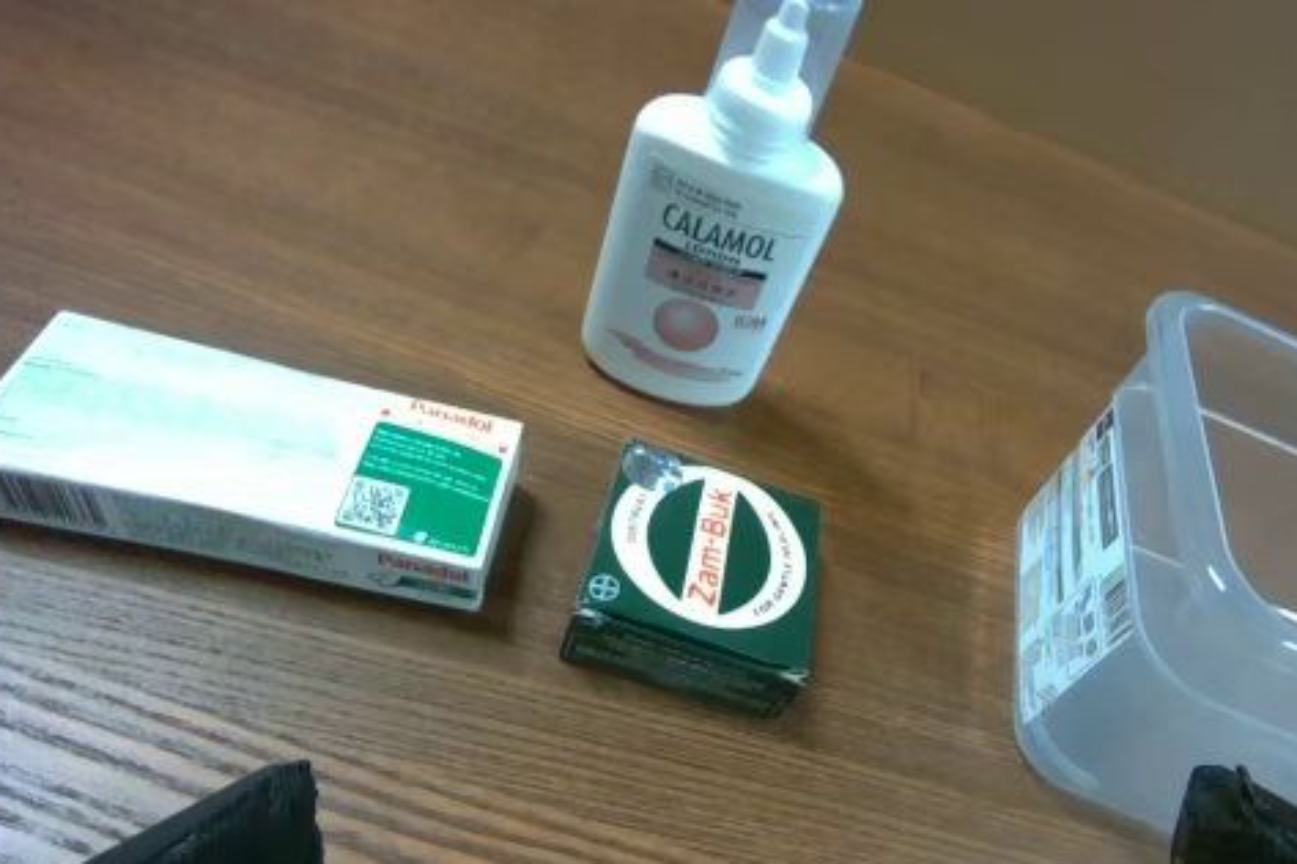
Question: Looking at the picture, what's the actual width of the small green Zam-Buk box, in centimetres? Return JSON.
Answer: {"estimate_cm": 6.0}

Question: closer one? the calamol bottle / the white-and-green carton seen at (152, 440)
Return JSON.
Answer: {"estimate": "white-and-green carton"}

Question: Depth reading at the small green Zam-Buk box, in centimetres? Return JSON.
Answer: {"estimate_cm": 23.2}

